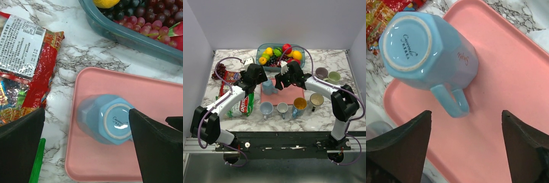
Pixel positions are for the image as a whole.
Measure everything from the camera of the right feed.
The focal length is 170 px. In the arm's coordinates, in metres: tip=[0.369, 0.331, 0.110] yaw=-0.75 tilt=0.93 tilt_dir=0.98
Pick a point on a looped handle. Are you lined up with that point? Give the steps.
Looped handle: pixel (452, 102)
Spot straight below the gripper: (481, 108)
Offset right in the image ≈ -0.020 m
Offset up in the image ≈ 0.010 m
Image right, in the arm's axes = (cos(yaw), sin(yaw)) = (cos(-0.75), sin(-0.75)) = (0.732, -0.682)
Image up, in the arm's axes = (-sin(yaw), cos(yaw)) = (0.682, 0.732)
Move = offset right × image right + offset up × image up = -0.020 × (0.732, -0.682) + 0.010 × (0.682, 0.732) = (-0.008, 0.021) m
Target = tip + move = (0.369, 0.331) + (-0.008, 0.021) = (0.361, 0.352) m
Length of the move = √((-0.008)² + 0.021²) = 0.022 m
Lined up (within 0.02 m)? 0.022 ≥ 0.02, so no
